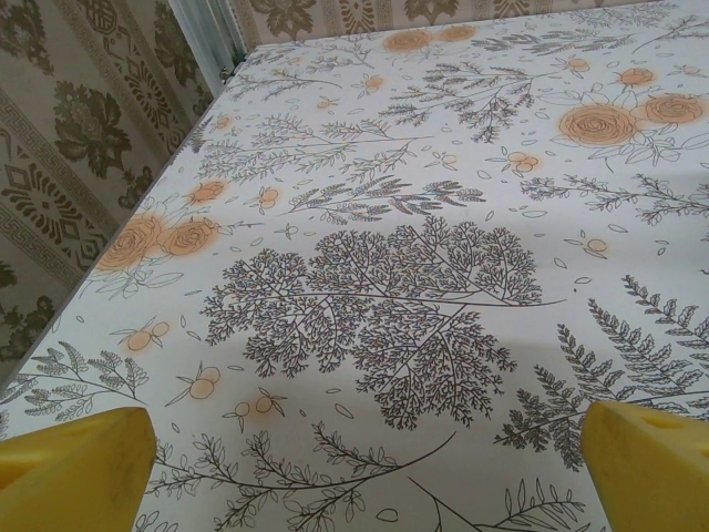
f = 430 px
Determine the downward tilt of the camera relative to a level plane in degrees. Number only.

49

